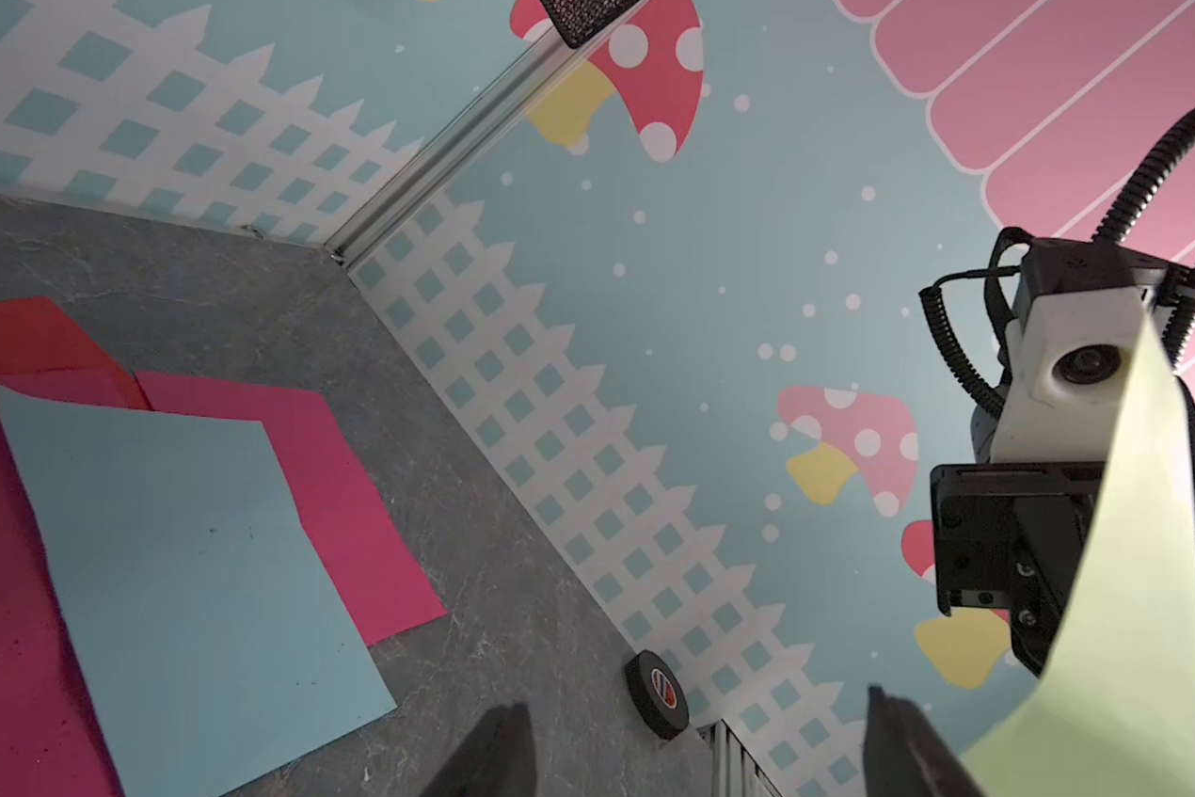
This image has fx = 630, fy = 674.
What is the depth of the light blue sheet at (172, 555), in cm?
33.1
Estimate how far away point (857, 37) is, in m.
0.736
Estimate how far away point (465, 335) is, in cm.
79.4
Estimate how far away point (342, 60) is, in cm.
55.3
